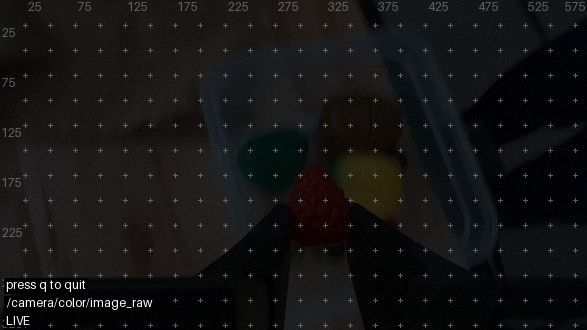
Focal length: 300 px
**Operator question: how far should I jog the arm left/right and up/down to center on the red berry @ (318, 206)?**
left 0.2cm and up 1.0cm

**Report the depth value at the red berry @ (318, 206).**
9.8cm

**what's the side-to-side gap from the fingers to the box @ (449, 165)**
right 10.5cm

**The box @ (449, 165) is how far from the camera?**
22.1cm

